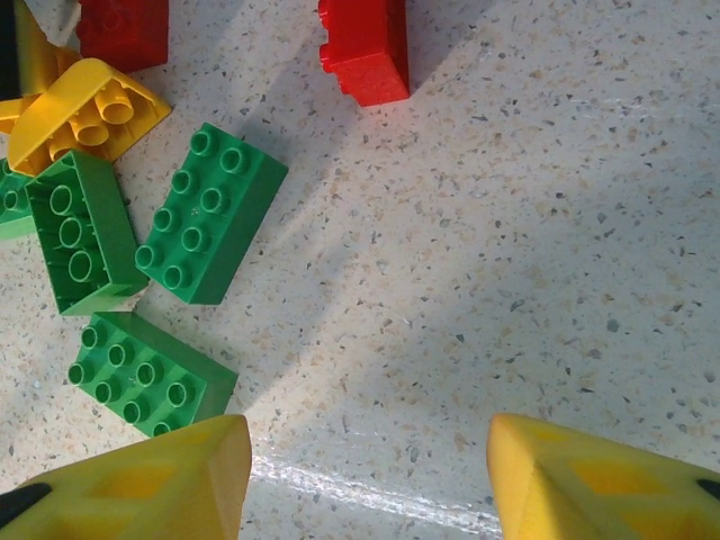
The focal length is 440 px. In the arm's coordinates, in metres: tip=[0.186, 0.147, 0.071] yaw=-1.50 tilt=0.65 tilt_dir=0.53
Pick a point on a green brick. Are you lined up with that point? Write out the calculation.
Green brick: pixel (226, 185)
Spot straight below the gripper: (426, 394)
Offset right in the picture ~ -0.068 m
Offset up in the picture ~ 0.076 m
Picture right, in the arm's axes = (cos(yaw), sin(yaw)) = (cos(-1.50), sin(-1.50)) = (0.071, -0.997)
Picture up, in the arm's axes = (-sin(yaw), cos(yaw)) = (0.997, 0.071)
Move = offset right * picture right + offset up * picture up = -0.068 * (0.071, -0.997) + 0.076 * (0.997, 0.071) = (0.071, 0.073) m
New position = tip + move = (0.186, 0.147) + (0.071, 0.073) = (0.257, 0.220) m
Distance to move = sqrt(0.071**2 + 0.073**2) = 0.102 m
Lined up (within 0.02 m)? 0.102 >= 0.02, so no
